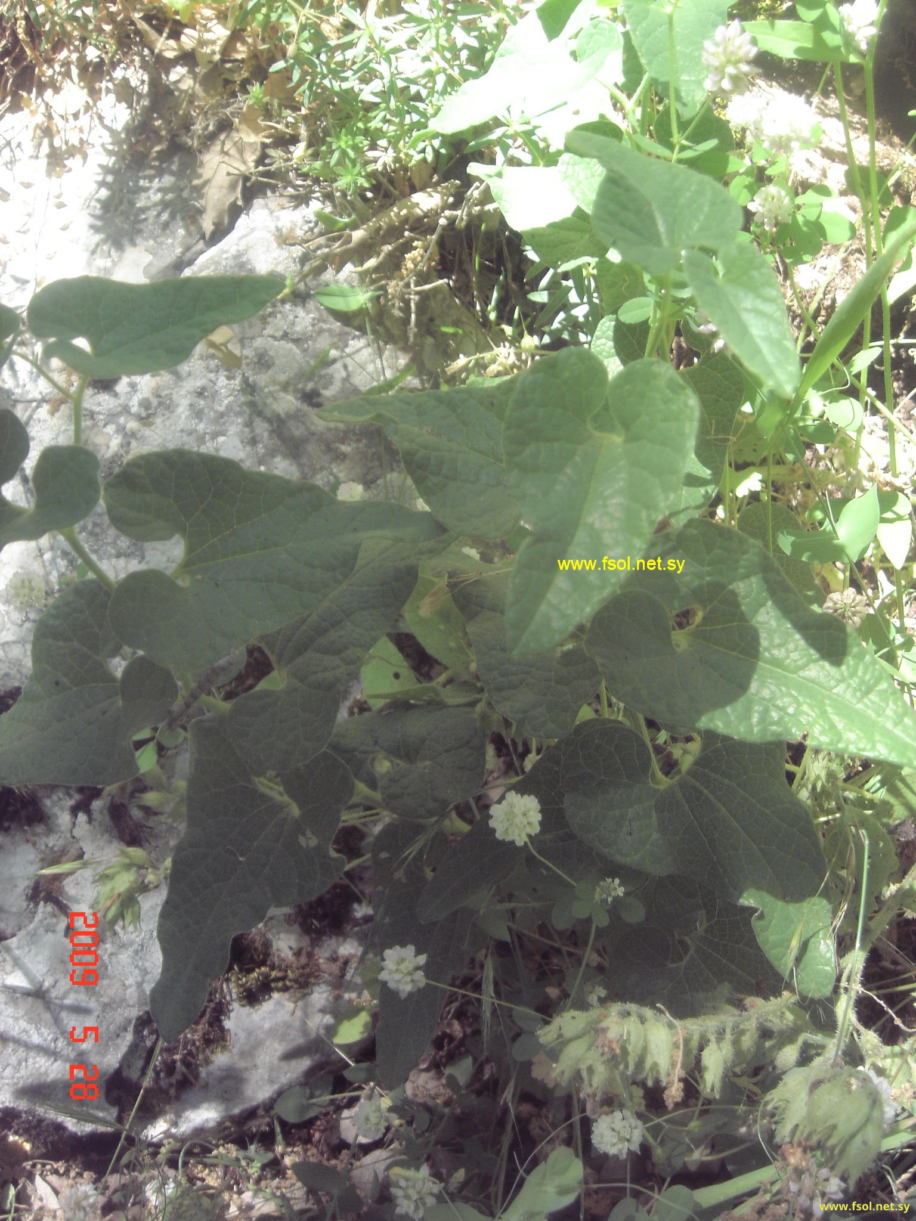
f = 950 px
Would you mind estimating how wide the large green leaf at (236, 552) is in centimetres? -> 6 centimeters.
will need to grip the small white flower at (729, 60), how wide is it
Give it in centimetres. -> 2 centimeters.
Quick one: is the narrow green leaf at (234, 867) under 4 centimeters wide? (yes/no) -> No.
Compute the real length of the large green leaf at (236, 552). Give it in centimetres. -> 10 centimeters.
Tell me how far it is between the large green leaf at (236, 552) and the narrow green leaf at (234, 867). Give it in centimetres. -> 12 centimeters.
